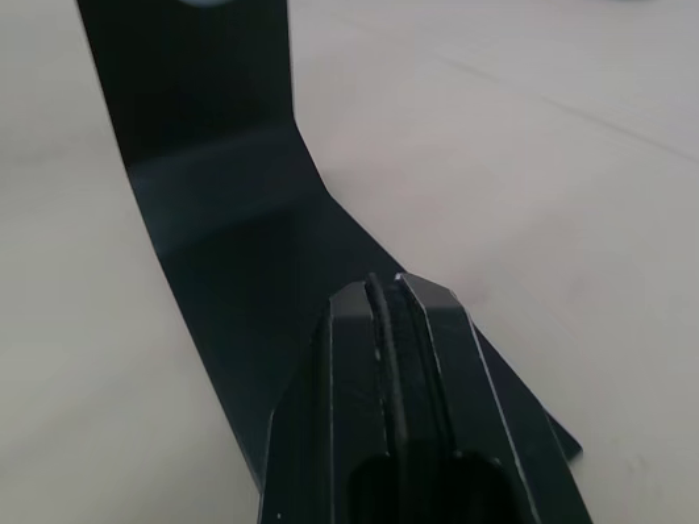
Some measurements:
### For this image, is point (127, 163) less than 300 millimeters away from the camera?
yes

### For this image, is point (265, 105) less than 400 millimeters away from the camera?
yes

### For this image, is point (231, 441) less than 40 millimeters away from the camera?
no

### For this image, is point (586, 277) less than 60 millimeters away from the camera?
no

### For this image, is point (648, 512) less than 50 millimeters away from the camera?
no

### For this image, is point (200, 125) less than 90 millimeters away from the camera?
no

